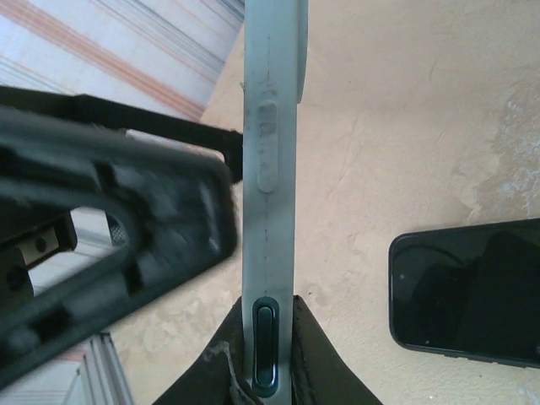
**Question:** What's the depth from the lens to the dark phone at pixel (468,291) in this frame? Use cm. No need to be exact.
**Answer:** 19

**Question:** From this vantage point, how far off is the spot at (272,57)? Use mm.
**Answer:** 70

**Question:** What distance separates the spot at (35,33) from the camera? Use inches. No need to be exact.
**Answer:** 20

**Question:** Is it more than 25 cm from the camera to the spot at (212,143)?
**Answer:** No.

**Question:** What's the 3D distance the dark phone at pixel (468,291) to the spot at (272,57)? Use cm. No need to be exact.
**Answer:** 19

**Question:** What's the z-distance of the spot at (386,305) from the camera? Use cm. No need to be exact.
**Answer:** 23

